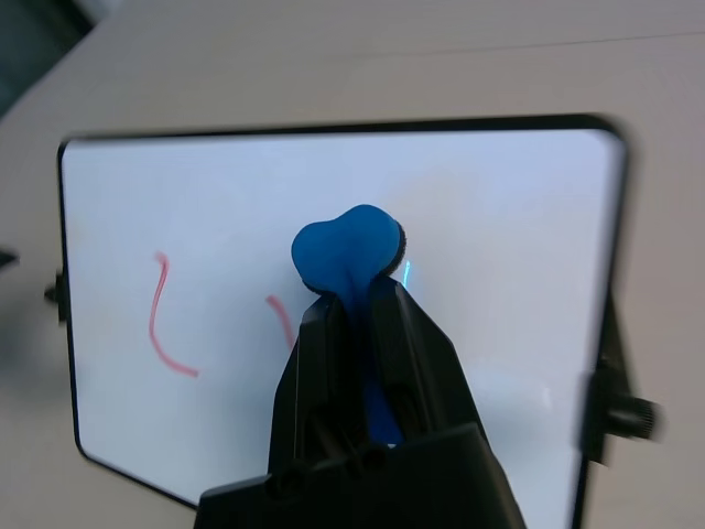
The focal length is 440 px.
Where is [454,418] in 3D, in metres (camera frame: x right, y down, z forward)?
(0.020, 0.029, 0.080)

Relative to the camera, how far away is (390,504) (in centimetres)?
6.1

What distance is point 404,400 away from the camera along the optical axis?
8.5cm

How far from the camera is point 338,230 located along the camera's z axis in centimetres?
13.3

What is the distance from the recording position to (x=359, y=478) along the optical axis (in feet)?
0.214

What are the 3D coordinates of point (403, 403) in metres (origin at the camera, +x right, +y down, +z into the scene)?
(0.011, 0.027, 0.085)

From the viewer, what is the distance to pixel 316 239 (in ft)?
0.437

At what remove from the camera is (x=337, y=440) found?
8.7 centimetres

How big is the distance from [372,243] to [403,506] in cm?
8.0

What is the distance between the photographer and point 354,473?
0.217 ft

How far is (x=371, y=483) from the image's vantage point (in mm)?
64

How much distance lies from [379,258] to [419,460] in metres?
0.070

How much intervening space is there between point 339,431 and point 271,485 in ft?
0.073
